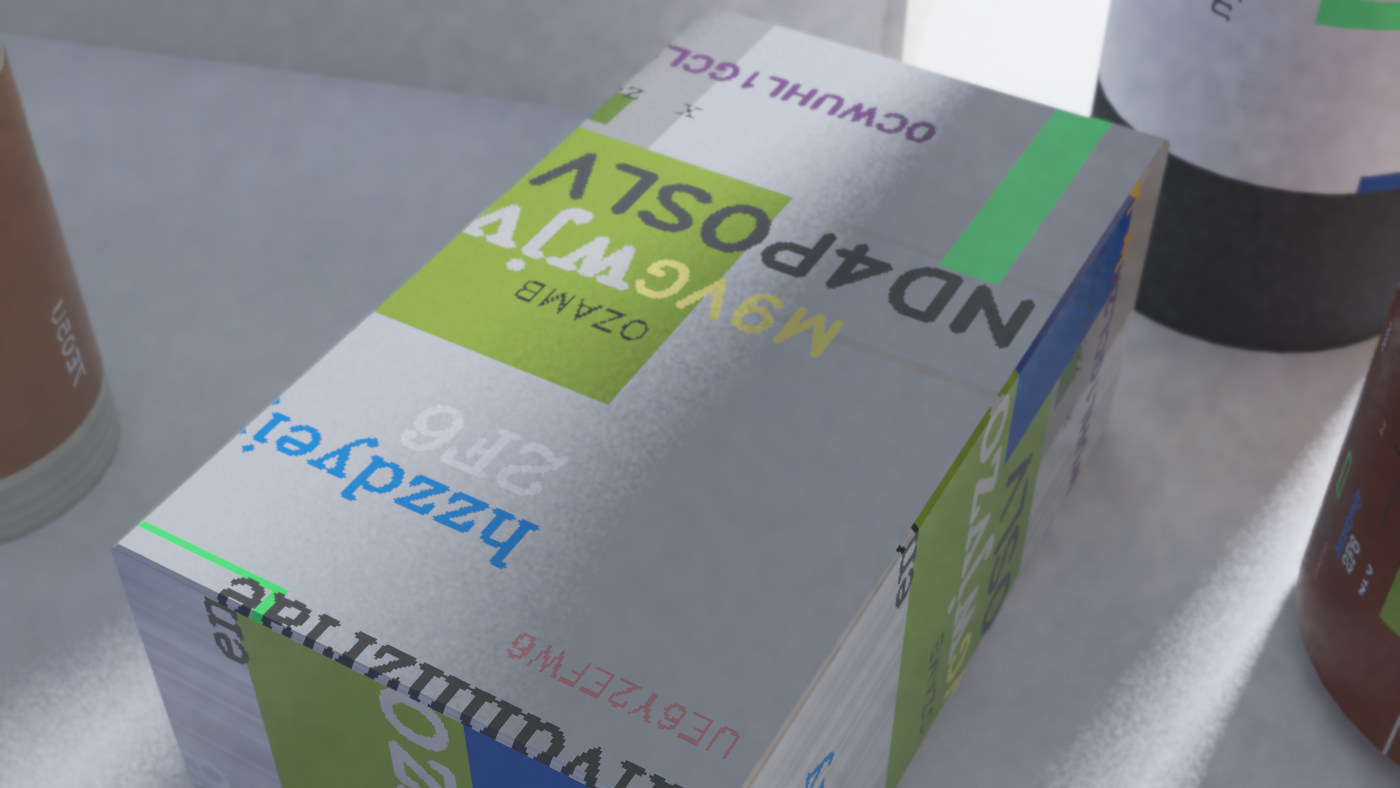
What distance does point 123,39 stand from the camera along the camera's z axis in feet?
1.422

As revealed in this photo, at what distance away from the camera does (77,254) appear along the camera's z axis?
37.4 centimetres

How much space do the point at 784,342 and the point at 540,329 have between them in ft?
0.117

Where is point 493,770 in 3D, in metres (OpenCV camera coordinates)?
(-0.024, 0.045, 0.205)

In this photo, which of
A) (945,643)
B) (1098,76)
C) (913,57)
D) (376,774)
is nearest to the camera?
(376,774)

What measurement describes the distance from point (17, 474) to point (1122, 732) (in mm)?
195

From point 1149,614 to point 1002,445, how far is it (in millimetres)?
65

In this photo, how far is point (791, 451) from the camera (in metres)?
0.234

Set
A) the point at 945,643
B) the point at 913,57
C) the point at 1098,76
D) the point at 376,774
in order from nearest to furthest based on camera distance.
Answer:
1. the point at 376,774
2. the point at 945,643
3. the point at 1098,76
4. the point at 913,57

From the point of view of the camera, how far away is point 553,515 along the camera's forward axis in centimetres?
22.5

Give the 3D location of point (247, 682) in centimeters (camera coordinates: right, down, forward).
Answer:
(-5.9, 3.8, 22.5)

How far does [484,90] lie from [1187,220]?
17.3cm

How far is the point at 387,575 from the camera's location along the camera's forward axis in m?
0.217

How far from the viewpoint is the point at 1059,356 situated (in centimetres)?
26.8

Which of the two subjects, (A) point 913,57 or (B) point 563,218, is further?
(A) point 913,57

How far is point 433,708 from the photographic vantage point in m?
0.203

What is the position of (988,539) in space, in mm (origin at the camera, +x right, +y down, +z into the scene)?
(45, 23, 268)

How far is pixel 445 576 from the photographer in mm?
217

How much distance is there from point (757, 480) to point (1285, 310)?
15.9cm

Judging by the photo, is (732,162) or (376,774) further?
(732,162)

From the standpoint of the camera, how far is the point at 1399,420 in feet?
0.814

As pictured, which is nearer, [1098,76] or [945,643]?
[945,643]
